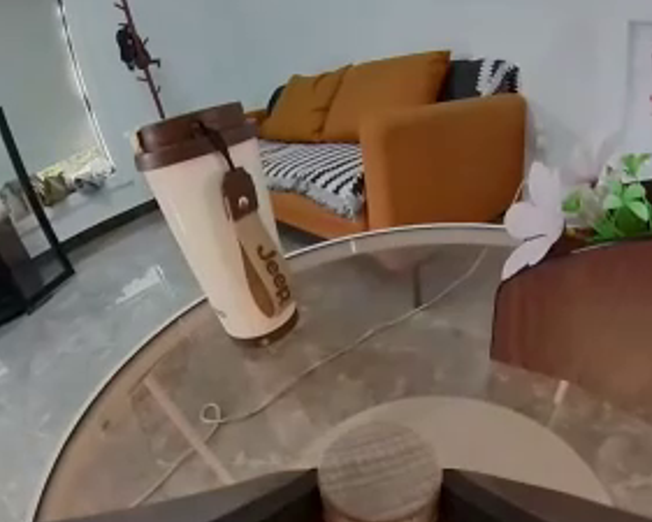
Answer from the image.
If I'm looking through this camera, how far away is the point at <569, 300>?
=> 16 cm
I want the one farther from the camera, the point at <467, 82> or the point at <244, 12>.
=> the point at <244, 12>
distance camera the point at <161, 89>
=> 252 cm
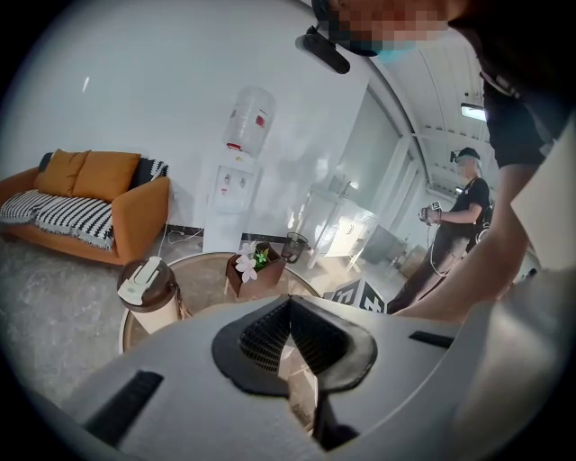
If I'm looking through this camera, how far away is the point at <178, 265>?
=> 38 cm
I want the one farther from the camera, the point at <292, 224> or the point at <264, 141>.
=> the point at <292, 224>
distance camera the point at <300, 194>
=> 152 cm
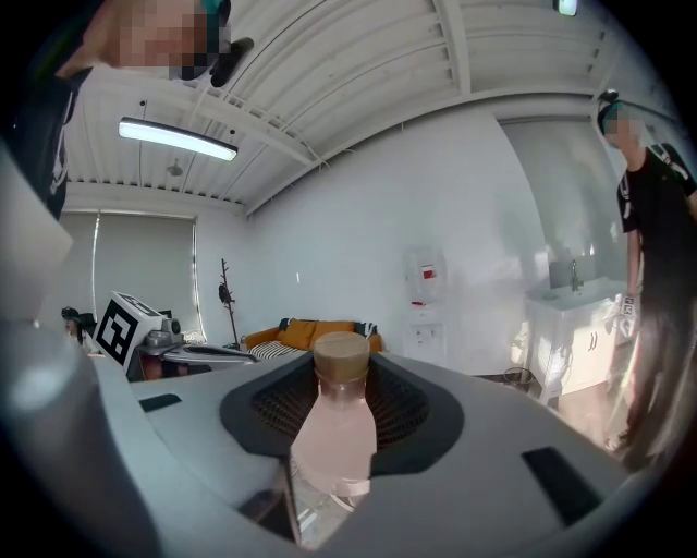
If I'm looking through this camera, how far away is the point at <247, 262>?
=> 314 cm
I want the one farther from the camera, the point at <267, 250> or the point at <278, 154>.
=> the point at <267, 250>
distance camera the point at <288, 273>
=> 246 cm
